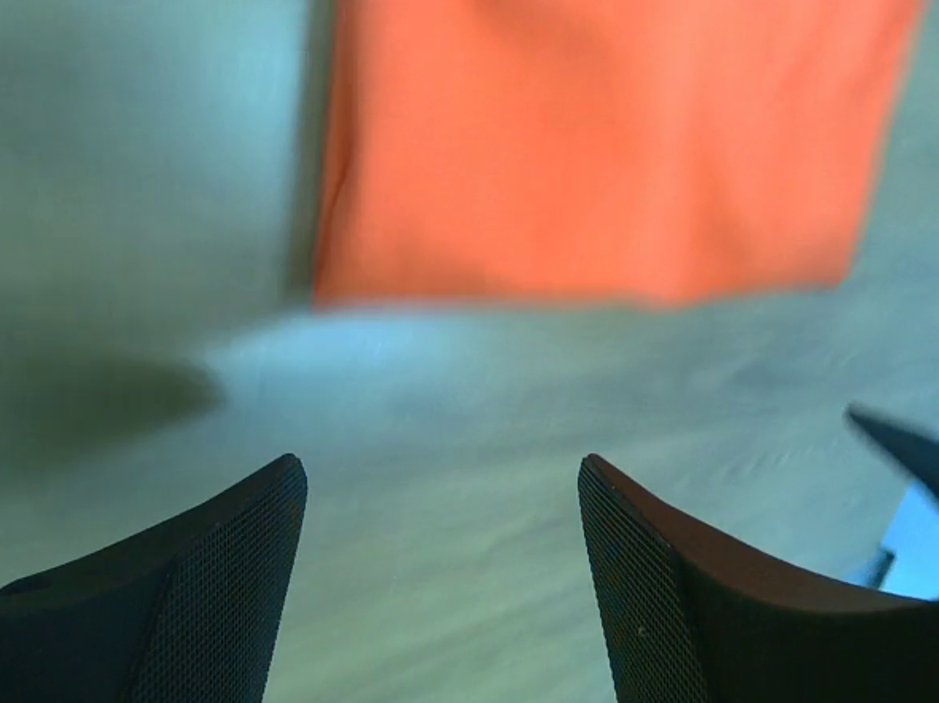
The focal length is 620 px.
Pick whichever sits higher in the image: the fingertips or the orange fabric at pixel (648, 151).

The orange fabric at pixel (648, 151) is higher in the image.

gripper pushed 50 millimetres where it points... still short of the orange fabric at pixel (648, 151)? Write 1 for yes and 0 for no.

1

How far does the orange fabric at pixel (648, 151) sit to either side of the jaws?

Estimate: 2.7 inches to the right.

